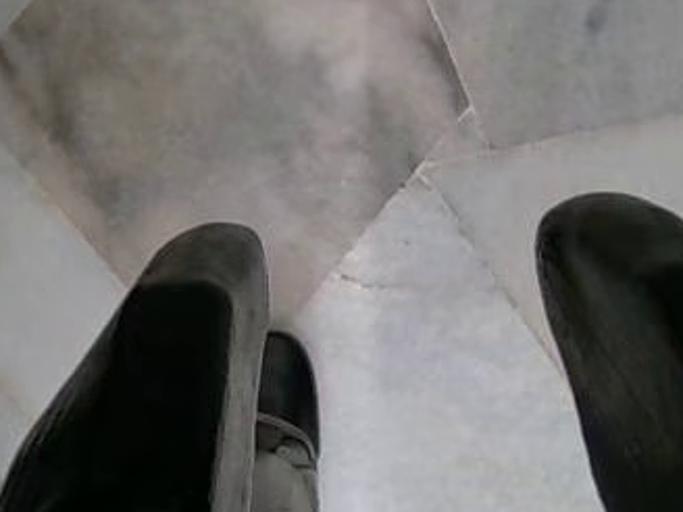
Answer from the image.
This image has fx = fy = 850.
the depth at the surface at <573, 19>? Maybe 0.654 meters.
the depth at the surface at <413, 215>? Maybe 0.648 meters.
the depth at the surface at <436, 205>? Maybe 0.649 meters.
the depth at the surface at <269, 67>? Maybe 0.638 meters.
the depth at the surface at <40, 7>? Maybe 0.625 meters.
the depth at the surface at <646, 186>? Maybe 0.661 meters.
